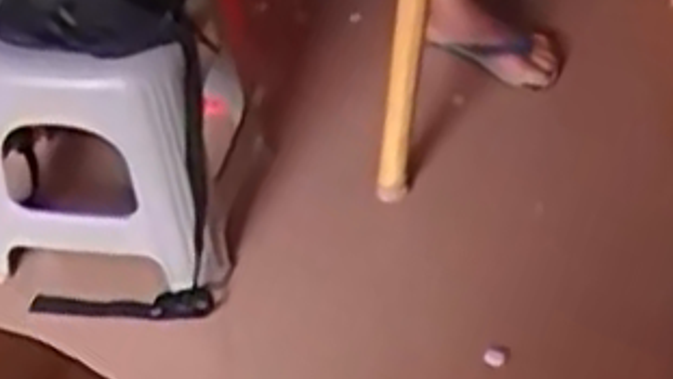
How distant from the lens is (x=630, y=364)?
73.17 inches

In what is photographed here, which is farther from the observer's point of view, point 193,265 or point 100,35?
point 193,265

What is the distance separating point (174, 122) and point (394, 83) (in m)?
0.288

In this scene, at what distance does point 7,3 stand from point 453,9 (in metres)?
0.723

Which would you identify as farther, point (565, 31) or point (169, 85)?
point (565, 31)

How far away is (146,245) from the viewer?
145.2 cm

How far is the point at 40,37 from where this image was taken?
1.318 m

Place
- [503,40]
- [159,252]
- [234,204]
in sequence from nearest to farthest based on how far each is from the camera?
[159,252] < [234,204] < [503,40]

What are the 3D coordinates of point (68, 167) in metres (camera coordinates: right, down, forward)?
(-0.333, -0.028, 1.585)

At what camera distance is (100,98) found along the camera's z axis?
132.8 cm

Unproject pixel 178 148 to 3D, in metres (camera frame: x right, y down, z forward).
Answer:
(-0.172, -0.045, 1.381)

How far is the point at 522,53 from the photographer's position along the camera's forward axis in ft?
5.816

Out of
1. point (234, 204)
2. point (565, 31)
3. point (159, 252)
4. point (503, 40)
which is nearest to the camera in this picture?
point (159, 252)

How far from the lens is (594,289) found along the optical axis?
80.47 inches

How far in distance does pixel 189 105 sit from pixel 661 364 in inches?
34.39

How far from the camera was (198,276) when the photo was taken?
1.458m

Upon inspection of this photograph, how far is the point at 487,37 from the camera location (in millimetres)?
1805

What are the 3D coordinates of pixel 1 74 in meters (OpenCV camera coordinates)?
(-0.349, -0.120, 1.328)

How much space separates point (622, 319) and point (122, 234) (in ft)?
2.935

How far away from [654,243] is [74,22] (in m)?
0.970

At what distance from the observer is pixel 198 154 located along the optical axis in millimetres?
1398

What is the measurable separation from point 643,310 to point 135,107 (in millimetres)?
958
